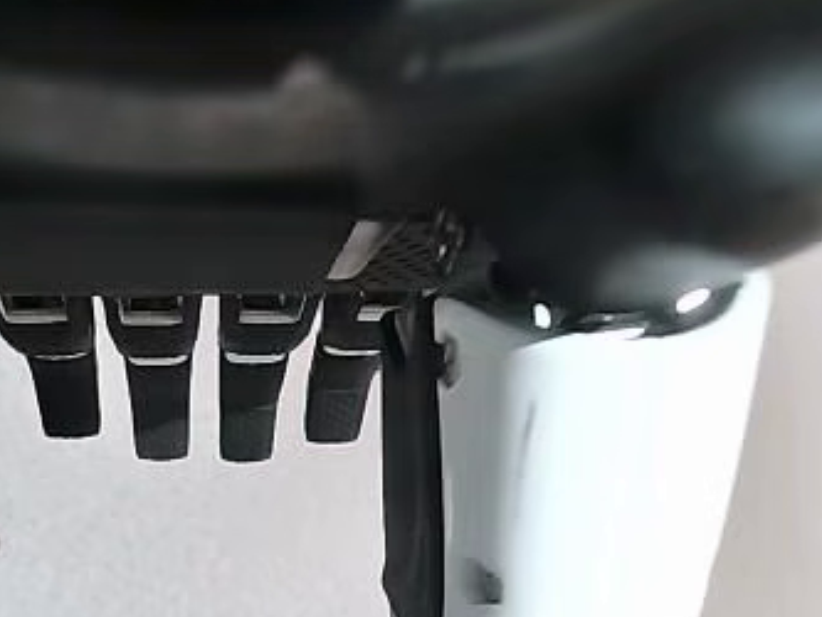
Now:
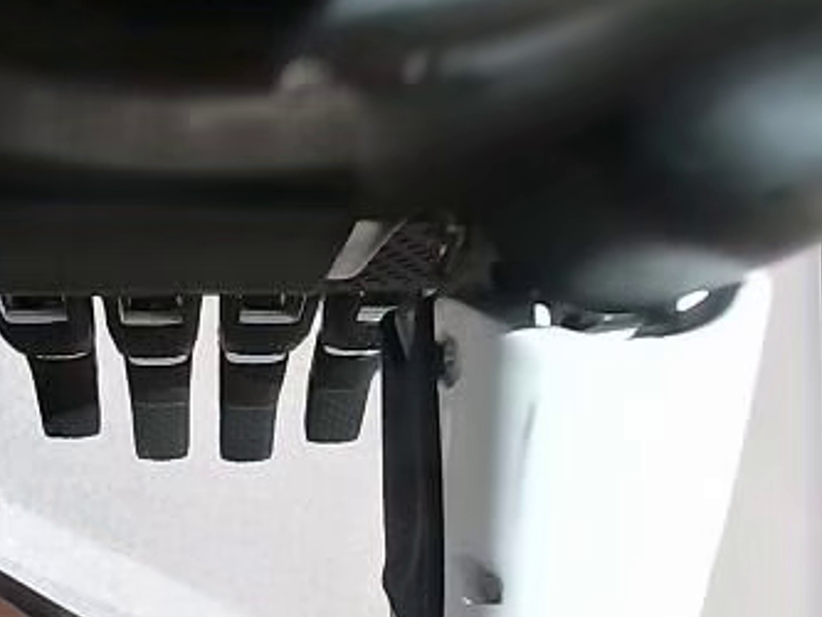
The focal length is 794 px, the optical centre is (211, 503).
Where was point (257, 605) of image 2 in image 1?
out of view
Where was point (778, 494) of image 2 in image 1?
out of view
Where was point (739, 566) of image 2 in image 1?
out of view
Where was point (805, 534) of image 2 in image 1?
out of view
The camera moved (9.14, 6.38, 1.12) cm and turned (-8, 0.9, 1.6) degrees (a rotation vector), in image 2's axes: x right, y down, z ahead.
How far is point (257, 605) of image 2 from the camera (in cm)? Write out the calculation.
Same point in image 1: out of view, so can't triangulate
Estimated depth ≈ 73.9 cm
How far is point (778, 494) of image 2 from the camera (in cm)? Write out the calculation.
Same point in image 1: out of view, so can't triangulate
Estimated depth ≈ 146.9 cm
